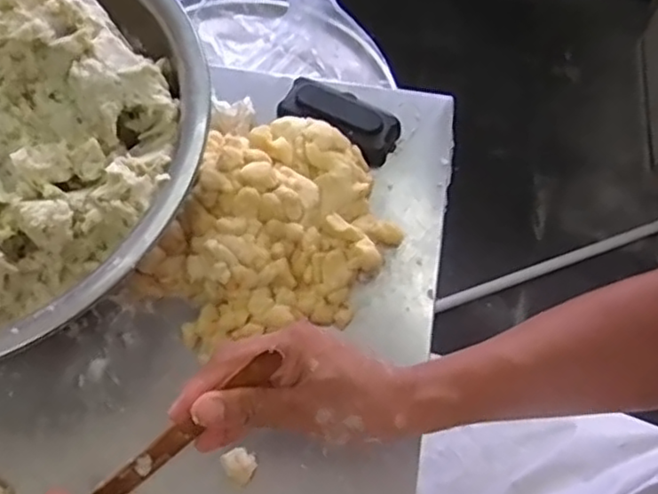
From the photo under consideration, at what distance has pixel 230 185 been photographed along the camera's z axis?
524 mm

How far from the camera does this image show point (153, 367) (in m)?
0.539

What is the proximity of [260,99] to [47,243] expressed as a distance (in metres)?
0.268

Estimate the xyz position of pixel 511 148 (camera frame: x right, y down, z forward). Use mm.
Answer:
(490, -262, 1782)

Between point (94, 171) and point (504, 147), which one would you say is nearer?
point (94, 171)

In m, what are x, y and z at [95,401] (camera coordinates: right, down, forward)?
(-0.183, 0.121, 0.528)

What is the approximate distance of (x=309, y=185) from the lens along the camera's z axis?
55.5cm

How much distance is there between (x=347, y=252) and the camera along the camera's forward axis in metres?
0.544

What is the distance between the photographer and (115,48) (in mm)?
509

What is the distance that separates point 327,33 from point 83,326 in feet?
2.449

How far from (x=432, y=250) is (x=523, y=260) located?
1.297 m

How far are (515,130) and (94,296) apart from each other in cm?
152.9

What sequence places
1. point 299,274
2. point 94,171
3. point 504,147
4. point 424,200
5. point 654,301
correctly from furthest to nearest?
point 504,147 → point 424,200 → point 299,274 → point 94,171 → point 654,301

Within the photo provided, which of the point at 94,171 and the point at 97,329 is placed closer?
the point at 94,171

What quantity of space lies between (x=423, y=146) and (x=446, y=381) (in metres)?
0.272

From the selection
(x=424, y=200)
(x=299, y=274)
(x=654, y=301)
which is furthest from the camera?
(x=424, y=200)

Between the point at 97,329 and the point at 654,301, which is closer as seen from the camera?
the point at 654,301

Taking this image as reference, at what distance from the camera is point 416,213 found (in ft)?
1.955

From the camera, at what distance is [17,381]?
533 millimetres

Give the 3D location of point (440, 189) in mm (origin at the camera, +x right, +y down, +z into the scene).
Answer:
(102, -52, 610)

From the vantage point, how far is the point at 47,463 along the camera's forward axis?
506mm

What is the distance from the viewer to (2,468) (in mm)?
508

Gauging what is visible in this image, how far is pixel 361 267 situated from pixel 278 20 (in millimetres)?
739
